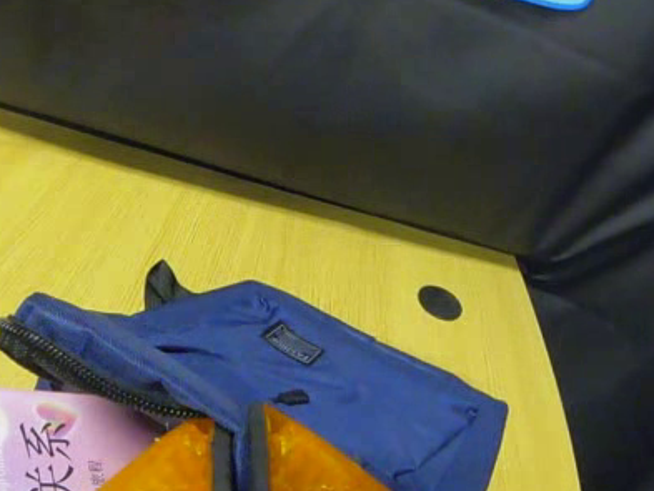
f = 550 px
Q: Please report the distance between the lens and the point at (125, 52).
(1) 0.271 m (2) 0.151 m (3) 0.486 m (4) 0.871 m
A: (3) 0.486 m
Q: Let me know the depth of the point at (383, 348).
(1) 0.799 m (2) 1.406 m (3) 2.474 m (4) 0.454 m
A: (4) 0.454 m
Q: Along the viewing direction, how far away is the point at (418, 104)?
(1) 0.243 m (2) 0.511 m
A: (2) 0.511 m
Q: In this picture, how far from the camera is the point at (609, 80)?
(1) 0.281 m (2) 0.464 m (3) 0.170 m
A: (2) 0.464 m
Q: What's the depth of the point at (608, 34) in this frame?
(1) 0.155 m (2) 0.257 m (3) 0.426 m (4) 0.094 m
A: (3) 0.426 m
